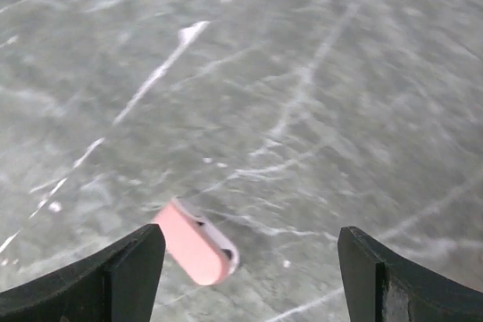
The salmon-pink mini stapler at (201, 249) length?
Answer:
61 millimetres.
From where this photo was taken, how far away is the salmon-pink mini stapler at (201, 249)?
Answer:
240 millimetres.
